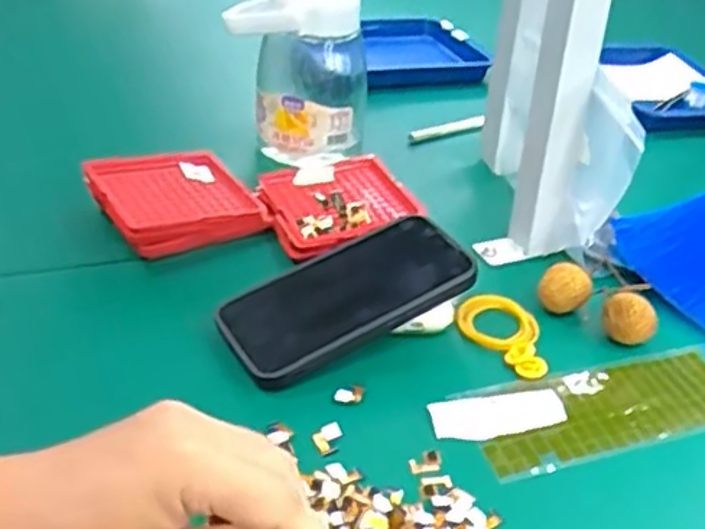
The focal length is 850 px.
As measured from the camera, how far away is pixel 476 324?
0.567 metres

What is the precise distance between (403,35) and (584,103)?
1.636 feet

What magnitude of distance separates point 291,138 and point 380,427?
31.2 centimetres

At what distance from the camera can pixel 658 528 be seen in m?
0.431

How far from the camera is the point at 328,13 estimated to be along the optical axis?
0.695 metres

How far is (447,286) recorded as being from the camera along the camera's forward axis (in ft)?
1.737

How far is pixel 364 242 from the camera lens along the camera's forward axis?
22.70 inches

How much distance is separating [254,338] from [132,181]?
19.2 centimetres

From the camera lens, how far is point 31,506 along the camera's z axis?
0.935 ft

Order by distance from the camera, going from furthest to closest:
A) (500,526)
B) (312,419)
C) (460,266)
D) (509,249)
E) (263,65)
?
(263,65), (509,249), (460,266), (312,419), (500,526)

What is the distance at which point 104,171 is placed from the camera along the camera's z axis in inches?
25.17

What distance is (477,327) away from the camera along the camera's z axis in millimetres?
565

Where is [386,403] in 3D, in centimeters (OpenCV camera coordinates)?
(2.0, 8.3, 49.9)

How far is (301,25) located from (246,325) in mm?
277

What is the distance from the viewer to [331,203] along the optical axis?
0.642m

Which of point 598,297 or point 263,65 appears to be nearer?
point 598,297

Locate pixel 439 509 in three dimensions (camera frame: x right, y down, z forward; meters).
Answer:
(0.045, 0.125, 0.426)

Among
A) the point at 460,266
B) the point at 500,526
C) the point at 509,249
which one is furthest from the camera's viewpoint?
the point at 509,249

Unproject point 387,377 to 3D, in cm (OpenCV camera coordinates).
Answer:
(2.2, 7.0, 51.9)

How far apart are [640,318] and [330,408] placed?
0.705ft

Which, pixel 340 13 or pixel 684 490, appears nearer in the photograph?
pixel 684 490

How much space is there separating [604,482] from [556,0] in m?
0.310

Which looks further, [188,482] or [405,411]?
[405,411]
